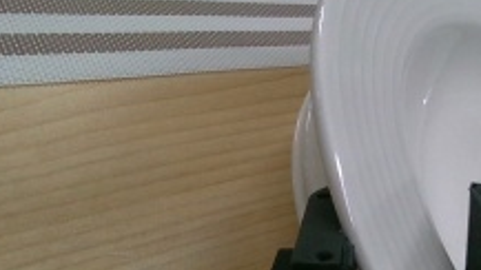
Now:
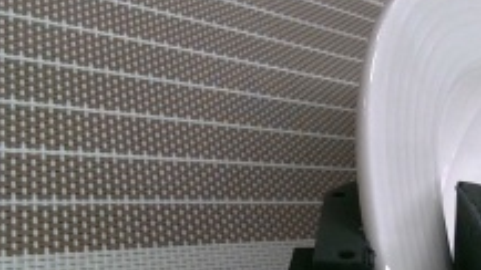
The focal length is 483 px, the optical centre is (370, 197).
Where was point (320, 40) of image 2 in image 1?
out of view
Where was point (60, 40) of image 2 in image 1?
out of view
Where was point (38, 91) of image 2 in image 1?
out of view
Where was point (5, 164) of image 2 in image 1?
out of view
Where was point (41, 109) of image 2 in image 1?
out of view
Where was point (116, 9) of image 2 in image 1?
out of view
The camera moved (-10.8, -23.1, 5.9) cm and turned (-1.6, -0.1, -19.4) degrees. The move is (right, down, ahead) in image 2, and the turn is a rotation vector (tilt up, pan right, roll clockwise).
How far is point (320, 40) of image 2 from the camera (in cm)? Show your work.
Same point in image 1: out of view, so can't triangulate
Depth by eye ≈ 19.2 cm
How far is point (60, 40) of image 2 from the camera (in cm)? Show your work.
Same point in image 1: out of view, so can't triangulate
Depth by eye ≈ 12.6 cm
